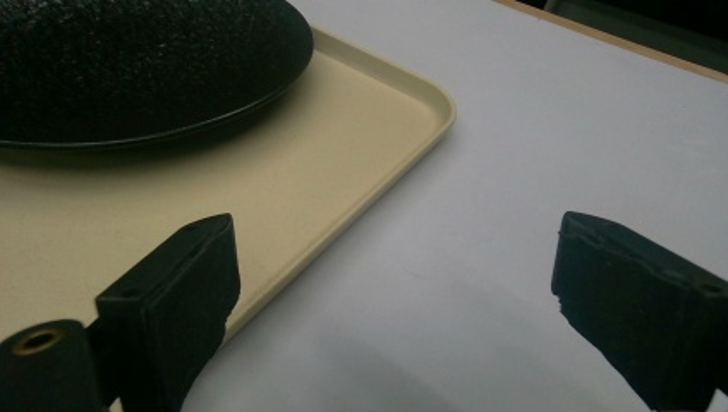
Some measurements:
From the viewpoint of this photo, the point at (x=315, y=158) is 20 cm away.
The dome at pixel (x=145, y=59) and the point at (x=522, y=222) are 23 cm apart.
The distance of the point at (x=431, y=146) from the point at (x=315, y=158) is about 6 cm.
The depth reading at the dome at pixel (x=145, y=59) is 22 cm.
